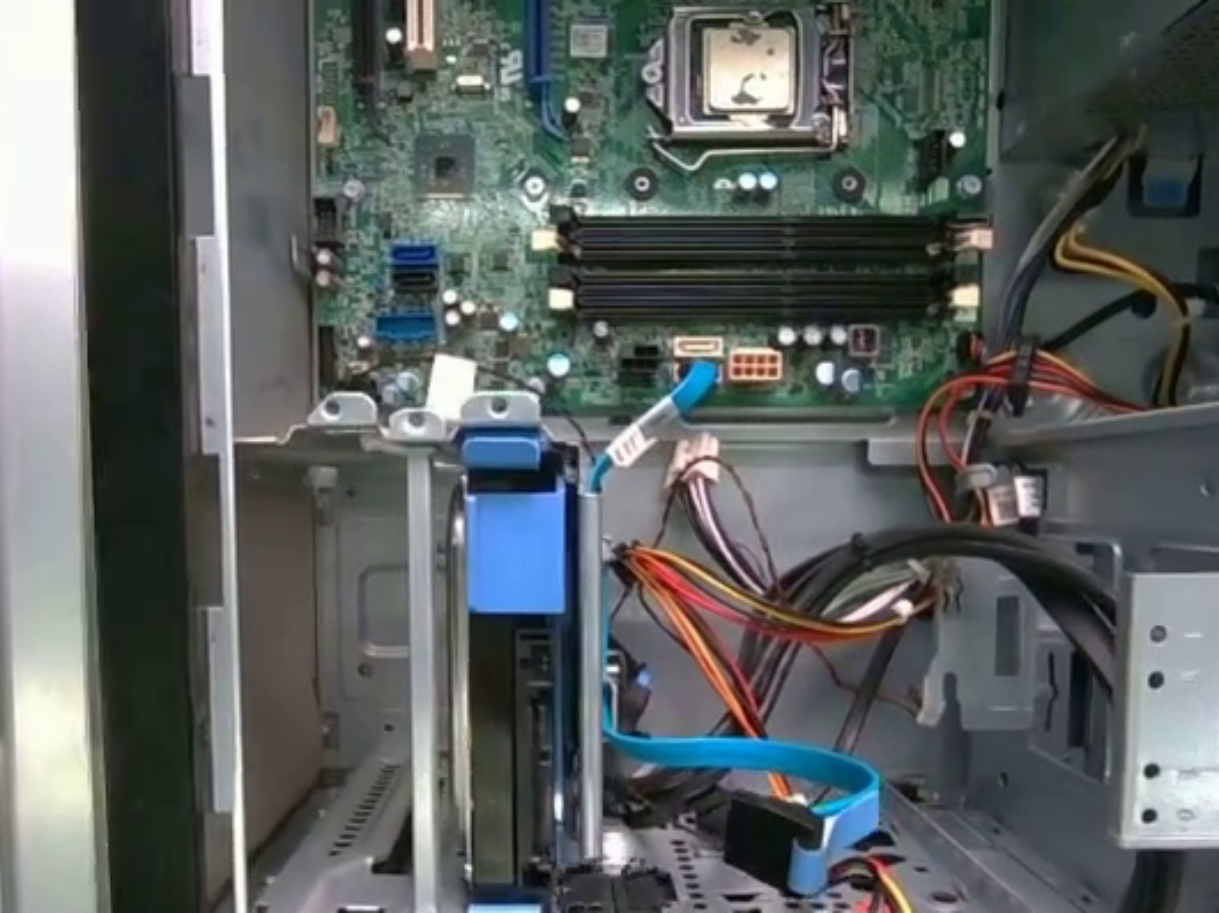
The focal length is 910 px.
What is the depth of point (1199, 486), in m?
0.22
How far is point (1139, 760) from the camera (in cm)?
19.6
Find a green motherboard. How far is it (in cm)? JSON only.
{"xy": [580, 196], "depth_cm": 33.1}
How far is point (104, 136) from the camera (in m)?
0.18
